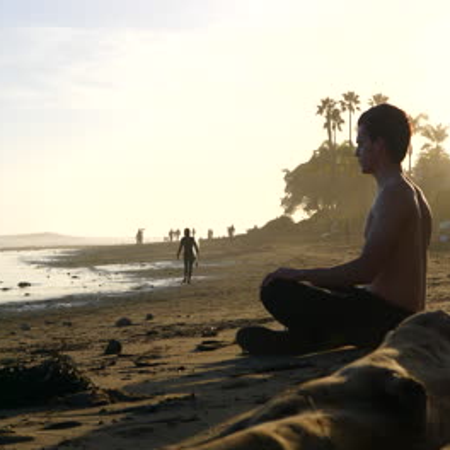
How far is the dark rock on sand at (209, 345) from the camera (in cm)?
805.9
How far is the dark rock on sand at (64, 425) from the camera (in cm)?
452.0
